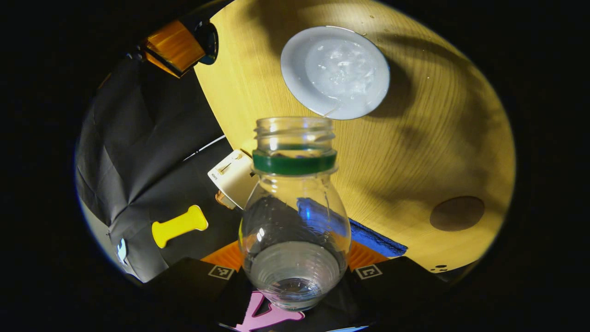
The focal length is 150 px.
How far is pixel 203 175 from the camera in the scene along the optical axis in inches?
21.51

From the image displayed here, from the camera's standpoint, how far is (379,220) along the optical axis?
22.7cm

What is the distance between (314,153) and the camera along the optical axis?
7.6 cm

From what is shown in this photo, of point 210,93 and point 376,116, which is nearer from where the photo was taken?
point 376,116

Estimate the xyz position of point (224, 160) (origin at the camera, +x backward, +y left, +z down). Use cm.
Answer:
(-43.9, 22.8, -3.0)

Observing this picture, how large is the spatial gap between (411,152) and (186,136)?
876 mm

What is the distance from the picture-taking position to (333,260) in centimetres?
7.1

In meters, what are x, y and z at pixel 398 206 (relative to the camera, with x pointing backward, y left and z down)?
(-0.171, -0.154, 0.064)

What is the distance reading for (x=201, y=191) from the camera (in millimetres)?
510

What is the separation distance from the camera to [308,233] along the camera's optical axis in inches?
2.90

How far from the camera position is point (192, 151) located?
684 millimetres

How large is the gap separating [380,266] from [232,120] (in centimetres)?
45.9

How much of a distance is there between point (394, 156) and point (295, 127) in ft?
0.40

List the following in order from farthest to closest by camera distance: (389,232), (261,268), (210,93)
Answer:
(210,93), (389,232), (261,268)

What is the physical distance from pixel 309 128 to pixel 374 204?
20.7cm

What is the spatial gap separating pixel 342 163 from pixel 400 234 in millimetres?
206

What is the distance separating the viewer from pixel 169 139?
0.55 m

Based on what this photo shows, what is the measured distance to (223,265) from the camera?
6.9 centimetres

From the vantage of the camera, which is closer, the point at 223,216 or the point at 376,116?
the point at 376,116

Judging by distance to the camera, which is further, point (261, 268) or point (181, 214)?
point (181, 214)

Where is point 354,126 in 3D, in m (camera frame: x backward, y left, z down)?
(-0.144, -0.065, -0.051)

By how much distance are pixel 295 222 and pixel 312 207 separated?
0.01 metres

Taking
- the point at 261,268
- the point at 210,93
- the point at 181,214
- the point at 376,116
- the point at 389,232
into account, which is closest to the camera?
the point at 261,268
